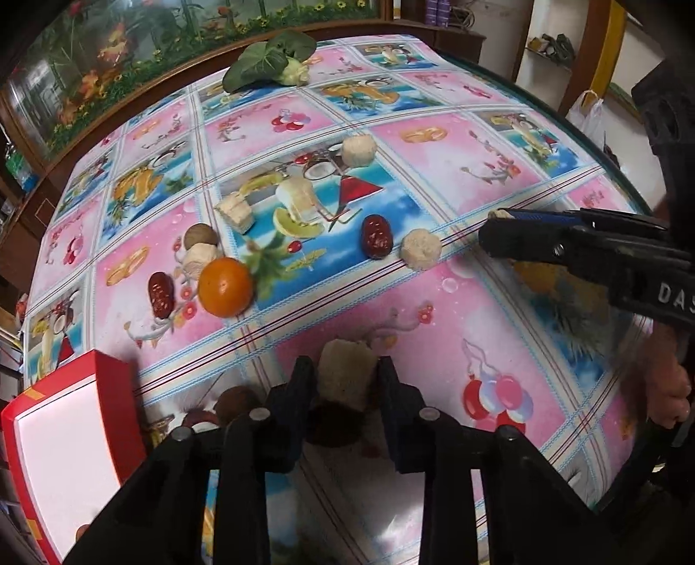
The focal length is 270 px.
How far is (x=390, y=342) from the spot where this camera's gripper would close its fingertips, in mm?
26

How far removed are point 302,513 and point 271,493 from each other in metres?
0.018

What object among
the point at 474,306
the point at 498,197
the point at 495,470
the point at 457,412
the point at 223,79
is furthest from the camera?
the point at 223,79

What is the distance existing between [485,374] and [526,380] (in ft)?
0.089

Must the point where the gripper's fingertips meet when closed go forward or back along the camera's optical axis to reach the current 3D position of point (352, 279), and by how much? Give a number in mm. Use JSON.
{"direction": "forward", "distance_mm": 21}

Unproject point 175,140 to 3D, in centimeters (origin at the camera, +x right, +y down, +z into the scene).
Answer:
(-21.6, -19.6, 24.9)

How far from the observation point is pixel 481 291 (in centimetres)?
14.4

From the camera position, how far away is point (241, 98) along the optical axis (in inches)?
11.12

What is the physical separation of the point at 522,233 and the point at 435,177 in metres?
0.114

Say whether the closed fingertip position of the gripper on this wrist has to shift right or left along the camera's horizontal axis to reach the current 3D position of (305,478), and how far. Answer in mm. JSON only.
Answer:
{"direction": "left", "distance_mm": 19}

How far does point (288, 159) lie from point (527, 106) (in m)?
0.397

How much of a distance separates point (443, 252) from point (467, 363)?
0.225 feet

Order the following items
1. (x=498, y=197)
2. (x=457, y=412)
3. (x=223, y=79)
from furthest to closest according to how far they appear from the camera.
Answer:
1. (x=223, y=79)
2. (x=498, y=197)
3. (x=457, y=412)

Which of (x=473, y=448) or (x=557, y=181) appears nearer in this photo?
(x=473, y=448)

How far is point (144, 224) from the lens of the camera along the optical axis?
0.184 meters

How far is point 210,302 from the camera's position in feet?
0.417

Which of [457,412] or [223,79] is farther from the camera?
[223,79]

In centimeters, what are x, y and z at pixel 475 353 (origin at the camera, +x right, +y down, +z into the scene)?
(7.0, 3.2, 12.8)

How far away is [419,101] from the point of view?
251mm

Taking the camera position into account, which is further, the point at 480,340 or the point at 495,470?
the point at 480,340

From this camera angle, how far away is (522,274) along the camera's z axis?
0.147m

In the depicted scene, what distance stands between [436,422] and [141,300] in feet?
0.640

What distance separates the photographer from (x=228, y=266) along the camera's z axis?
130 millimetres

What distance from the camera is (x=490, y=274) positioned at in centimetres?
14.8

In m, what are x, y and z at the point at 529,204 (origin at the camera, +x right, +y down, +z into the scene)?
(0.153, -0.075, 0.176)

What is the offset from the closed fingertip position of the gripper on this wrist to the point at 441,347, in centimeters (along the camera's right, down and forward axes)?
(5.0, -0.7, 0.1)

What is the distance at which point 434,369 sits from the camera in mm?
127
